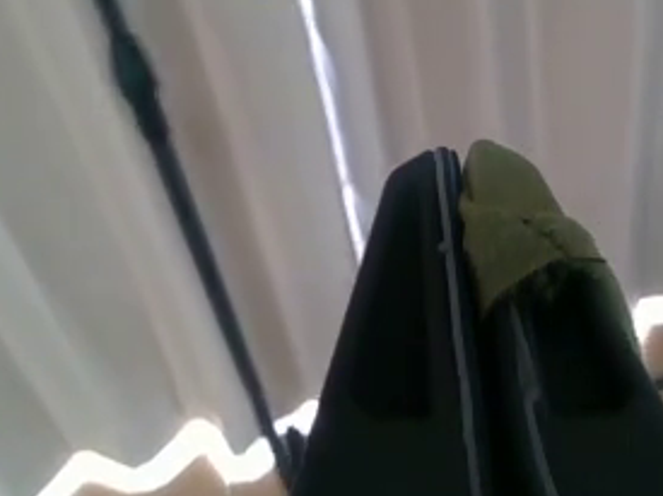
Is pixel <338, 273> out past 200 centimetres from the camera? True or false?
False.
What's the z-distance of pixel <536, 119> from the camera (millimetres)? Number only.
998
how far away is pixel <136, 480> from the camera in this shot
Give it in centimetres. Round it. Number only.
136
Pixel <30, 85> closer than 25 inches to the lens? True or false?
False.
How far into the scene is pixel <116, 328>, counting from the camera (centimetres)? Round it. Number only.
114
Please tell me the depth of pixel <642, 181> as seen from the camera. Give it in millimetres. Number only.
1085
